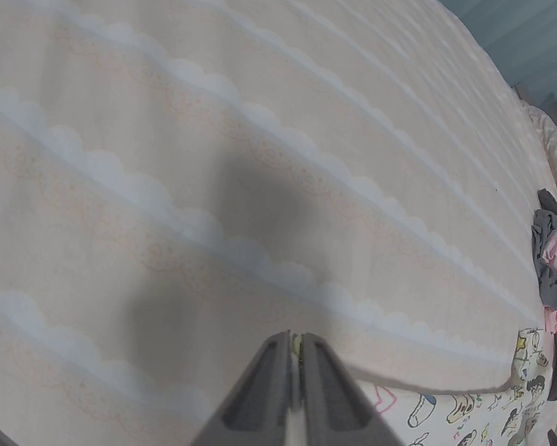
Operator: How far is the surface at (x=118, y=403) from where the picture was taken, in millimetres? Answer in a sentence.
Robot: Looking through the camera, the surface at (x=118, y=403) is about 81mm away.
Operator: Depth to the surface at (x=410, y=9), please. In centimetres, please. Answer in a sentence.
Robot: Seen from the camera, the surface at (x=410, y=9) lies at a depth of 32.2cm.
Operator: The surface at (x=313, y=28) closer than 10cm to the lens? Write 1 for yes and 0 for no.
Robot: 0
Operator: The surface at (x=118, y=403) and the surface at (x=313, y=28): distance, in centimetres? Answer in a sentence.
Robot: The actual distance between the surface at (x=118, y=403) and the surface at (x=313, y=28) is close to 29.7cm.
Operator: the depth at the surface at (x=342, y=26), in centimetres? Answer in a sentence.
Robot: Relative to the camera, the surface at (x=342, y=26) sits at a depth of 20.0cm.
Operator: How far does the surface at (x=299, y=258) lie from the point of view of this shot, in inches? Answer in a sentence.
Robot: From the viewpoint of this photo, the surface at (x=299, y=258) is 5.0in away.
